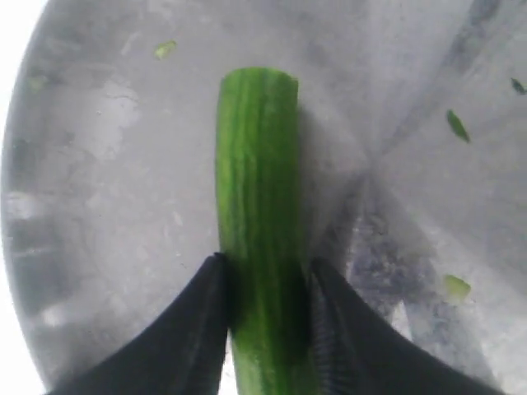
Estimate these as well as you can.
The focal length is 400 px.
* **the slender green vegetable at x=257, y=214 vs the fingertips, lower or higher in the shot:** higher
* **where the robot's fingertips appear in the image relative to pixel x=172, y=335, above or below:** above
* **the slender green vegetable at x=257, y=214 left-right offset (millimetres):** left by 3
